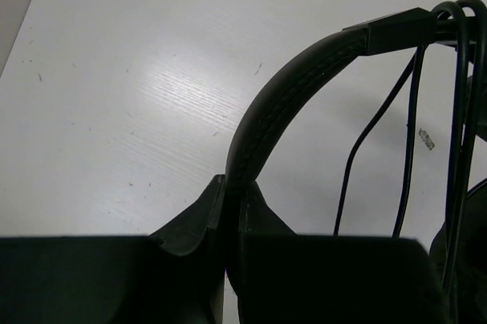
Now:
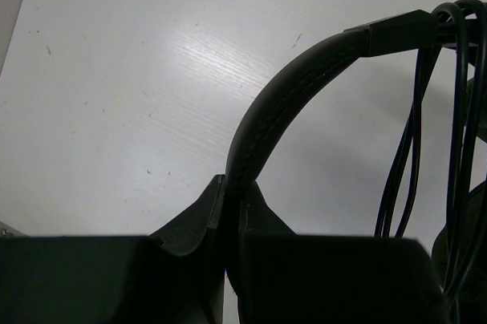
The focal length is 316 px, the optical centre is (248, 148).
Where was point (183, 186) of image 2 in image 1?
[162, 196]
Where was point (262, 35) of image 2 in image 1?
[230, 64]
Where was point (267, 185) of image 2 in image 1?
hidden
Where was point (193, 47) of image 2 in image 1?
[172, 74]
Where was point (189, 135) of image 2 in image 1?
[168, 149]
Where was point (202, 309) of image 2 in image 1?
on the gripper
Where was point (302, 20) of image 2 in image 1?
[263, 51]
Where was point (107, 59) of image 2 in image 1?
[94, 85]
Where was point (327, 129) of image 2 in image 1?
[288, 141]
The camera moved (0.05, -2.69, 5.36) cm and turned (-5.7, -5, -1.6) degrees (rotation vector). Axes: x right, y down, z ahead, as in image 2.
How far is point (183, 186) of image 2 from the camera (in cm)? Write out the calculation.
In image 1: (162, 196)
Lens distortion: small
With the camera's turn undone = (162, 196) rotated by (5.7, 5, 1.6) degrees = (191, 162)
Disparity in y = 162 - 186 = -24 px
Pixels from centre = 162 - 148 = 14 px
Depth = (focal length · move down - pixels from centre · move ahead) / disparity = (316 · (-2.69) - 14 · 5.36) / (-24) = (-850.04 - 75.04) / (-24) = -925.08 / (-24) = 38.5 cm
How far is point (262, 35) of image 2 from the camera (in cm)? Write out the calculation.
In image 1: (230, 64)
Lens distortion: small
With the camera's turn undone = (230, 64) rotated by (5.7, 5, 1.6) degrees = (260, 29)
Disparity in y = 29 - 35 = -6 px, too small to triangulate
Depth ≈ 33.9 cm
